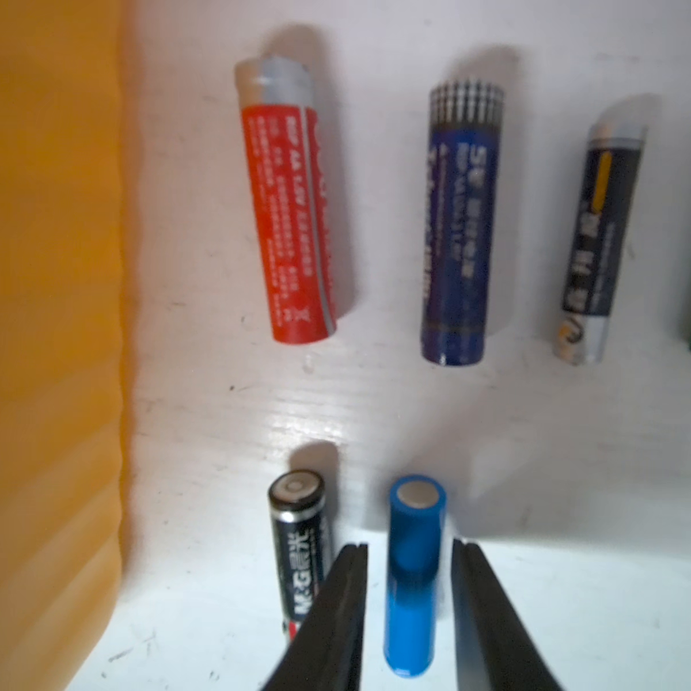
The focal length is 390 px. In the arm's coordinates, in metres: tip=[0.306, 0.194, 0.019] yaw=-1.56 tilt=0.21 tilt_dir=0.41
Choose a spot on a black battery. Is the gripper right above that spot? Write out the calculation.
Black battery: at (300, 538)
Spot straight below the gripper: (405, 564)
Error right in the image: about -0.024 m
Error up in the image: about 0.009 m
Image right, in the arm's axes = (cos(yaw), sin(yaw)) = (cos(-1.56), sin(-1.56)) = (0.011, -1.000)
Image up, in the arm's axes = (-sin(yaw), cos(yaw)) = (1.000, 0.011)
Move = error right * image right + error up * image up = -0.024 * (0.011, -1.000) + 0.009 * (1.000, 0.011) = (0.009, 0.024) m
Goal = tip + move = (0.306, 0.194) + (0.009, 0.024) = (0.315, 0.218) m
Length of the move = sqrt(0.009^2 + 0.024^2) = 0.026 m
Lined up (within 0.02 m)? 0.026 >= 0.02, so no
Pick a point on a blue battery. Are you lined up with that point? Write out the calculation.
Blue battery: at (411, 575)
Spot straight below the gripper: (405, 564)
Error right in the image: about 0.002 m
Error up in the image: about 0.001 m
Image right, in the arm's axes = (cos(yaw), sin(yaw)) = (cos(-1.56), sin(-1.56)) = (0.011, -1.000)
Image up, in the arm's axes = (-sin(yaw), cos(yaw)) = (1.000, 0.011)
Move = error right * image right + error up * image up = 0.002 * (0.011, -1.000) + 0.001 * (1.000, 0.011) = (0.001, -0.002) m
Goal = tip + move = (0.306, 0.194) + (0.001, -0.002) = (0.307, 0.192) m
Length of the move = sqrt(0.001^2 + (-0.002)^2) = 0.002 m
Lined up (within 0.02 m)? 0.002 < 0.02, so yes
